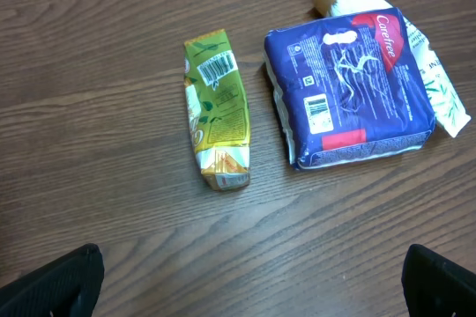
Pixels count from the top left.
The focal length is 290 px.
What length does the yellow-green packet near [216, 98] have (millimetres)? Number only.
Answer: 135
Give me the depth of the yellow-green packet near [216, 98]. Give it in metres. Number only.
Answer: 0.250
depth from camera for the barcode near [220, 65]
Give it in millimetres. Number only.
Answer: 243
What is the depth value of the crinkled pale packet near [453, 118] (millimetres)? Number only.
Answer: 268
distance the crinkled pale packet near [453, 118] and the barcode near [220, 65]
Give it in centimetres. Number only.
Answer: 22.3
